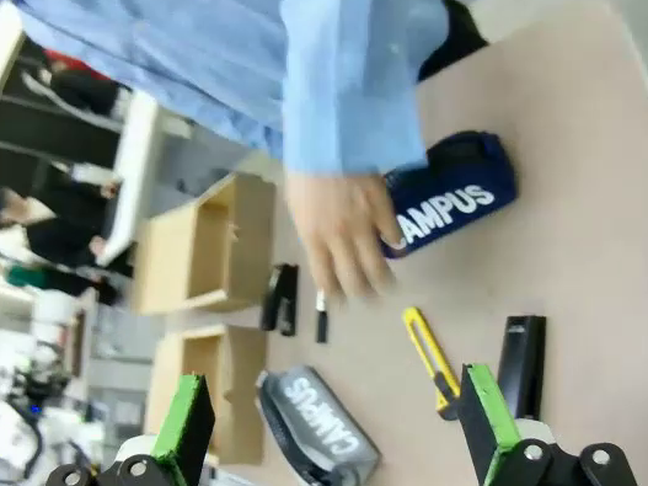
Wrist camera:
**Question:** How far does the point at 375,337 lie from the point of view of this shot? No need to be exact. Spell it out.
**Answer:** five hundred eighty-one millimetres

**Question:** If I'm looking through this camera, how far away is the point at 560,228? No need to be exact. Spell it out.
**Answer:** four hundred seventeen millimetres

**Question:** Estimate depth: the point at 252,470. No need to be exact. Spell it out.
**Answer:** seven hundred twenty-two millimetres

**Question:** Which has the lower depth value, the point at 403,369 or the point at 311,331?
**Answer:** the point at 403,369

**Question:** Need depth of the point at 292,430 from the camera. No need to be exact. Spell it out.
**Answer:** five hundred forty-one millimetres

